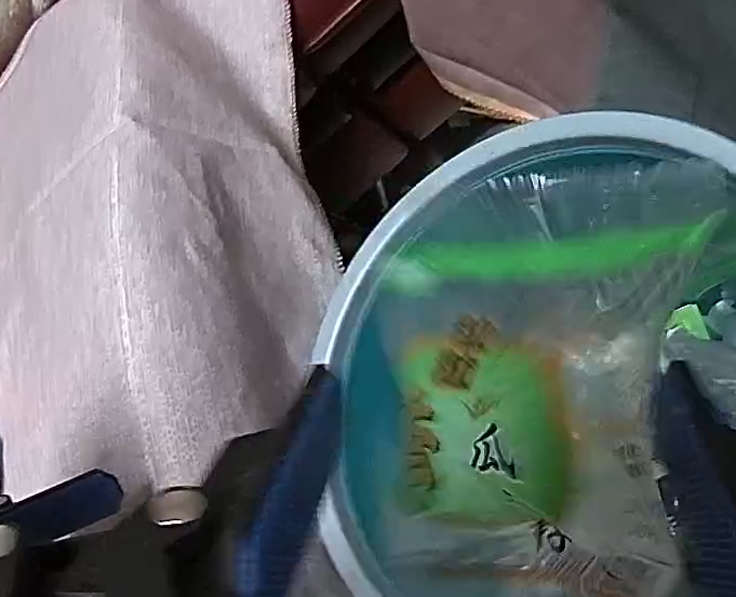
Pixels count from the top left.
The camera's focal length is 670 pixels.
(1) Which one is closer up, the point at (195,331) or the point at (205,119)?
Solution: The point at (195,331).
(2) When you look at this picture and think about how far things are from the camera, which would you say is nearer, the point at (521,30) or the point at (733,29)?
Solution: The point at (733,29).
(3) The point at (289,382) closer than the point at (359,161)? Write 1 for yes and 0 for no.
Solution: 1
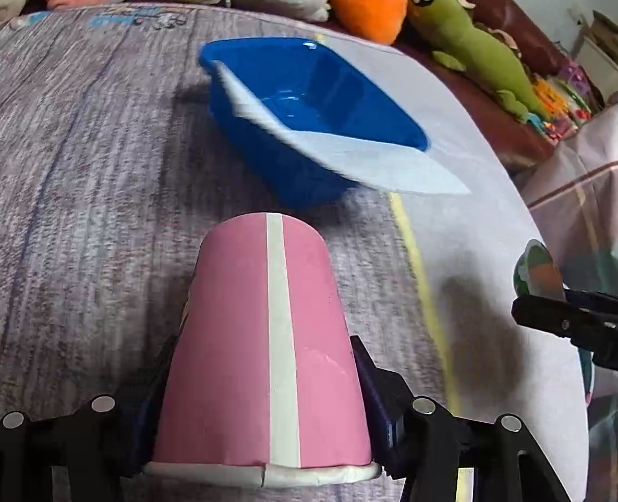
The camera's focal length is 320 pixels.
(4) When you look at this picture and think about how far things are from the camera, which would you say is nearer, the point at (507,131) or the point at (183,89)?
Solution: The point at (183,89).
(5) The point at (21,295) closer than the point at (277,52)? Write 1 for yes and 0 for no.
Solution: 1
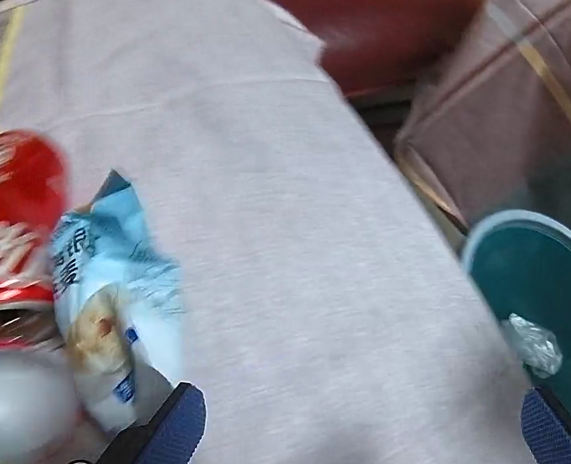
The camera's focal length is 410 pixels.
(6) When you look at this picture and think about how far things are from the camera, which would you say is nearer, the point at (357,120) or the point at (270,395)?
Solution: The point at (270,395).
(7) The point at (551,84) closer than the point at (313,315)? Write 1 for yes and 0 for no.
Solution: 0
